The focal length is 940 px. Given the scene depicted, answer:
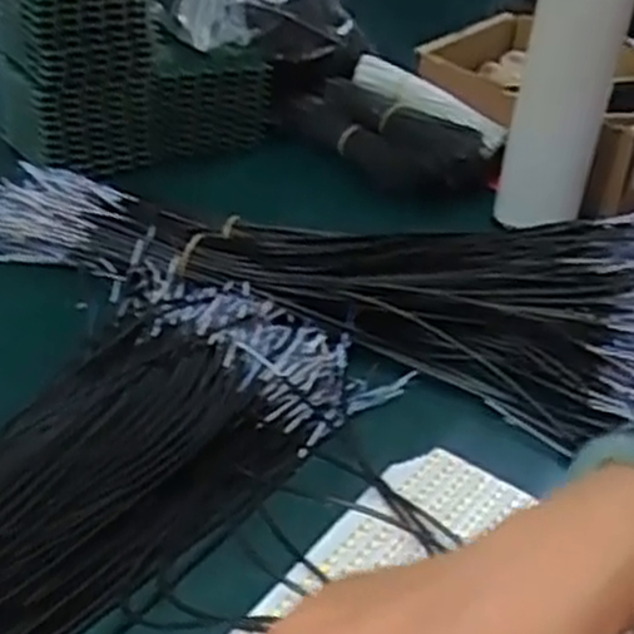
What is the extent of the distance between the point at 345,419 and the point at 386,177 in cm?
34.1

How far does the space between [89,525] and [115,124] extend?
1.404 ft

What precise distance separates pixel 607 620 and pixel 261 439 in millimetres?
269

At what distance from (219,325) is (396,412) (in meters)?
0.12

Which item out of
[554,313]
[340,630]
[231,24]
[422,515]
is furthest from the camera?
[231,24]

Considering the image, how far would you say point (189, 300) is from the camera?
0.60m

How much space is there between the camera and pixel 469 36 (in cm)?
89.2

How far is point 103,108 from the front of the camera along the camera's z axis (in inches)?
29.80

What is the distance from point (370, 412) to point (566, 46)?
1.093ft

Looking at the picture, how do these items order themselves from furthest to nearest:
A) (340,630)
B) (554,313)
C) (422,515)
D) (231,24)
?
(231,24)
(554,313)
(422,515)
(340,630)

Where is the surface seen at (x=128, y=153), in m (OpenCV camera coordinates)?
(-0.158, -0.137, 0.782)

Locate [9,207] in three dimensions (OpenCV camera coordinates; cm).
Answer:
(-22.0, -7.8, 66.3)

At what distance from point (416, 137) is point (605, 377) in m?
0.30

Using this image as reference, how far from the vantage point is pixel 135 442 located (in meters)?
0.46

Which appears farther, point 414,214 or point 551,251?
point 414,214

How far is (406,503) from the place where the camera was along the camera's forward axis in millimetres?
448

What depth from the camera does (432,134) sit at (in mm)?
795

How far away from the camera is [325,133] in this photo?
850 mm

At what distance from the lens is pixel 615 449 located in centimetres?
30.9

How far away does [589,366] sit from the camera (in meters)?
0.57

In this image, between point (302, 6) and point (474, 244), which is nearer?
point (474, 244)

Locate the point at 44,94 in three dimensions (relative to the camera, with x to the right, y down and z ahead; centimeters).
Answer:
(-21.6, -17.6, 73.6)

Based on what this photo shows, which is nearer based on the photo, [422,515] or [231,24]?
[422,515]
